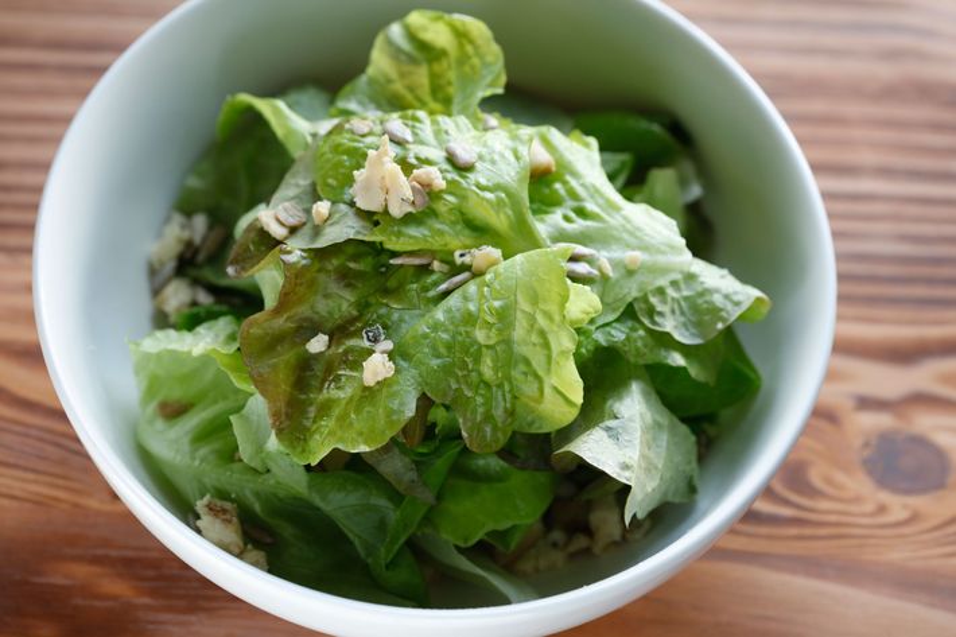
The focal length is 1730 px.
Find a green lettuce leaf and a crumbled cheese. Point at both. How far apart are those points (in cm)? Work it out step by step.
Green lettuce leaf: at (217, 472), depth ≈ 35.7 cm
Crumbled cheese: at (383, 183), depth ≈ 33.9 cm
Offset across the image ≈ 6.8 cm
Depth offset = 35.7 − 33.9 = 1.8 cm
Distance = √(offset across the image² + depth offset²) = √(6.8² + 1.8²) = 7.0 cm
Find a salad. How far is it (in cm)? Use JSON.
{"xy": [432, 329], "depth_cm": 33.4}
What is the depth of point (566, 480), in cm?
36.7
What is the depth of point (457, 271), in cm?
34.4
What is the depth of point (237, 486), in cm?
35.8
